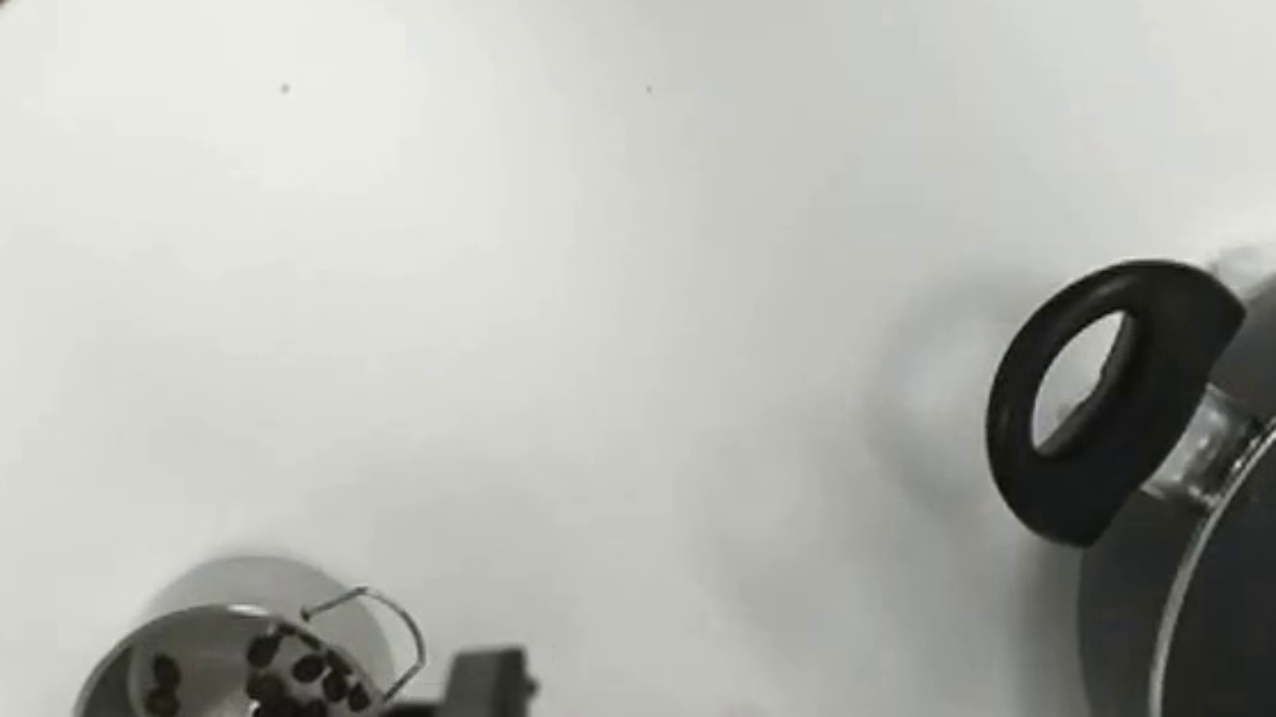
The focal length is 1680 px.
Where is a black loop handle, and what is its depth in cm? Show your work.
Location: (1075, 477)
Edge pixels: (1012, 514), (1179, 265)
Apparent size = sqrt((1179 - 1012)^2 + (514 - 265)^2) = 300 px
Physical size: about 7.8 cm
Distance from the camera = focal length * physical size / apparent size = 1680 * 7.8 / 300 = 43.7 cm
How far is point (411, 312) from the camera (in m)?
0.538
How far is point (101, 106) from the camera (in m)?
0.517
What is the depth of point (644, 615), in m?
0.566
